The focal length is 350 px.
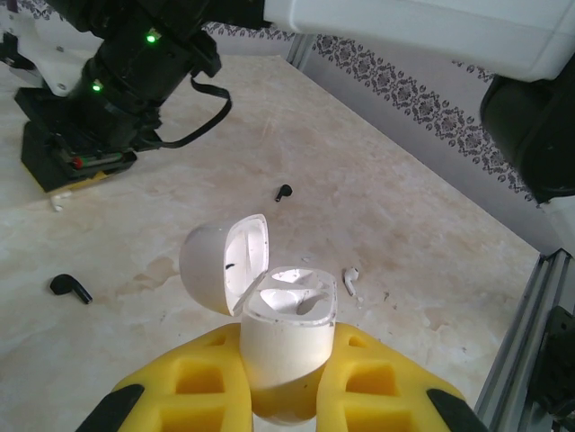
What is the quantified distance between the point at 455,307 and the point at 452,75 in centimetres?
49.9

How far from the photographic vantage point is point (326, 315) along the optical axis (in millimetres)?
72

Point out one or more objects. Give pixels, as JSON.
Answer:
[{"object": "white charging case", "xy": [287, 310]}]

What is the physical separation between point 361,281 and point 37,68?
369 mm

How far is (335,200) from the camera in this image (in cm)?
50.5

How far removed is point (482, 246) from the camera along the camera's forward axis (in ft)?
1.85

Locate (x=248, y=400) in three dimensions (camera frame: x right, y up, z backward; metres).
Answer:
(-0.006, -0.032, -0.061)

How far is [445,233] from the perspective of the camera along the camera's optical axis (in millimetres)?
552

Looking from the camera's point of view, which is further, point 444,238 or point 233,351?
point 444,238

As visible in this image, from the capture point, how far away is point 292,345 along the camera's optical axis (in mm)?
68

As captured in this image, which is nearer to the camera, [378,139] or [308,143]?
[308,143]

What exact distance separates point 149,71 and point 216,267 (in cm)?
21.1

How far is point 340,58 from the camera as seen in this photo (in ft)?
2.80

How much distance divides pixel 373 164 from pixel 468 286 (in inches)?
10.34

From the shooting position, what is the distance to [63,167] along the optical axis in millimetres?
276

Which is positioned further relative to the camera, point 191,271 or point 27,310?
point 27,310

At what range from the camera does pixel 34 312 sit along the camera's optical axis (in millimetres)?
256

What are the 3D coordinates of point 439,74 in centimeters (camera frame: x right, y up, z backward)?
(32.5, 29.7, -72.0)
